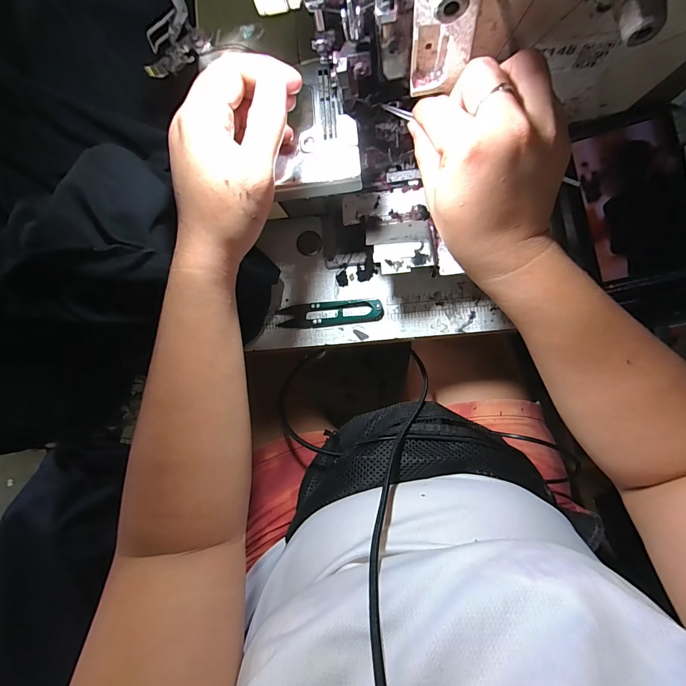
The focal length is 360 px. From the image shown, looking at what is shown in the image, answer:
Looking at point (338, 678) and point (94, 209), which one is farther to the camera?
point (94, 209)

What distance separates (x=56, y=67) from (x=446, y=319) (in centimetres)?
36.6

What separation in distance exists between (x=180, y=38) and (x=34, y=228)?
168 mm

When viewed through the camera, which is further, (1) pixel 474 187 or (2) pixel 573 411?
(2) pixel 573 411

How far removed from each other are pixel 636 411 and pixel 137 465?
1.065 ft

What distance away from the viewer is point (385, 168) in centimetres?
33.2

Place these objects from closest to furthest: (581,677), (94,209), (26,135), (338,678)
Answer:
(581,677)
(338,678)
(94,209)
(26,135)

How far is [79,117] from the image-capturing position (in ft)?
0.893

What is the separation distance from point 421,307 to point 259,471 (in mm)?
268

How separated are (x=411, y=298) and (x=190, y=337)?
0.204 meters

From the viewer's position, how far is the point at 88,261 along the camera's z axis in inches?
9.18

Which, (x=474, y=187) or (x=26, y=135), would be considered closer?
(x=474, y=187)

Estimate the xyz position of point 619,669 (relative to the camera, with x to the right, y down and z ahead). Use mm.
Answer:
(116, 137, 151)

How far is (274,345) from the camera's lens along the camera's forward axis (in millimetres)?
363

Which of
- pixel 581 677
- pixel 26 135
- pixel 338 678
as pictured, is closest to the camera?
pixel 581 677

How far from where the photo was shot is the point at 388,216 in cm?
31.2

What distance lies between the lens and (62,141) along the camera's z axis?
267 mm

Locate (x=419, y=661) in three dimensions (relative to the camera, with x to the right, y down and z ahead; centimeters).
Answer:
(3.7, 15.5, 17.4)

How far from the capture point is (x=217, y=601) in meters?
0.224

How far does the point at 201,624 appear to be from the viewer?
209 mm

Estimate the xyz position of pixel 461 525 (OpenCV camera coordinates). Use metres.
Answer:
(0.089, 0.138, 0.271)

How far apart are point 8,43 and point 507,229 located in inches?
14.62

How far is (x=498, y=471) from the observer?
12.84 inches
